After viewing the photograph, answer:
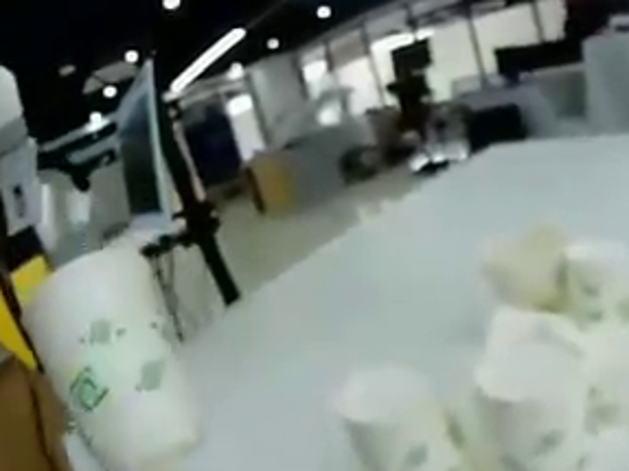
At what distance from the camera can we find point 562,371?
0.18 meters

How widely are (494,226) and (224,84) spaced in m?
5.78

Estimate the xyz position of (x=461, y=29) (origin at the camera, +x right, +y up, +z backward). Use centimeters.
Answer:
(157.3, 252.0, -503.5)

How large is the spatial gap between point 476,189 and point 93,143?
617.2cm

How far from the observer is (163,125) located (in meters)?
0.79

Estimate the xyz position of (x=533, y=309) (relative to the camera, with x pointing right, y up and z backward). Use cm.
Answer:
(15.3, -5.2, -29.8)

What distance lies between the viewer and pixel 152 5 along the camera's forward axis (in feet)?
14.10

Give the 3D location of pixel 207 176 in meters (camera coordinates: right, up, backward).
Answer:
(-1.441, 0.773, -5.995)

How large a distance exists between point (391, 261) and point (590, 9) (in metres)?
2.71

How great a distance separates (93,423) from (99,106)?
22.045 feet

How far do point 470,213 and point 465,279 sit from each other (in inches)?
9.55

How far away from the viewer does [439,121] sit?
16.426ft

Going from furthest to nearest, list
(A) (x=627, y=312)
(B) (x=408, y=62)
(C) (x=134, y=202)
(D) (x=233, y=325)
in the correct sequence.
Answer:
(B) (x=408, y=62), (C) (x=134, y=202), (D) (x=233, y=325), (A) (x=627, y=312)

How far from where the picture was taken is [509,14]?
4.69 metres

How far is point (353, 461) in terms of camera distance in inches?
11.76

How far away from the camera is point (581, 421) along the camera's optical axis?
179mm

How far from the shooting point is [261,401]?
1.397 feet

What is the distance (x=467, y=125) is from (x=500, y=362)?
15.357ft

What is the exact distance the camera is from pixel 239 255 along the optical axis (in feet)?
15.12

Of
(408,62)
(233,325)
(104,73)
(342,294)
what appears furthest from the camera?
(104,73)

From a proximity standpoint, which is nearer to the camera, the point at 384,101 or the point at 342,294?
the point at 342,294

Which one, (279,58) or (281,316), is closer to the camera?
(281,316)
